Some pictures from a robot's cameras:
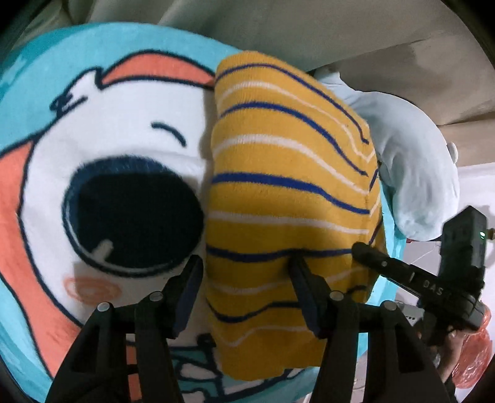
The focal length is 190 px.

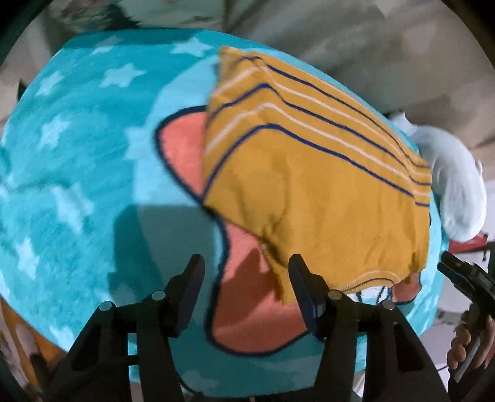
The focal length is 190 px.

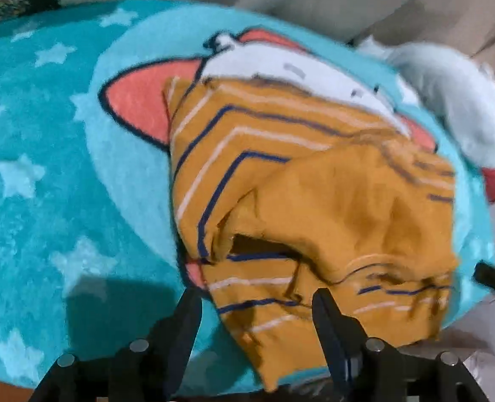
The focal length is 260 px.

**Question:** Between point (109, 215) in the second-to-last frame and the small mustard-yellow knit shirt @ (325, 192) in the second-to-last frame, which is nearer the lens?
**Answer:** Closer: point (109, 215) in the second-to-last frame

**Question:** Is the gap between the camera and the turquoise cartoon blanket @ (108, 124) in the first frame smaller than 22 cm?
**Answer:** yes

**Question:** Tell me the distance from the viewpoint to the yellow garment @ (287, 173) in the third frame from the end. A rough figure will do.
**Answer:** The yellow garment @ (287, 173) in the third frame from the end sits about 11 cm away.

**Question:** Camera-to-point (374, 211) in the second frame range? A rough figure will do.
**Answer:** 19 cm, roughly.

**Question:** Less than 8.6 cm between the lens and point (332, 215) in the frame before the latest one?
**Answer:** no

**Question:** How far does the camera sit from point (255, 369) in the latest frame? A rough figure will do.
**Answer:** It's about 17 cm away.

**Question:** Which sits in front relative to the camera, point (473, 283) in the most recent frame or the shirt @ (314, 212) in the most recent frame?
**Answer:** That's the shirt @ (314, 212) in the most recent frame.

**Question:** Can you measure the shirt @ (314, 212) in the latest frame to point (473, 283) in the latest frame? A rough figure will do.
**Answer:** roughly 42 cm

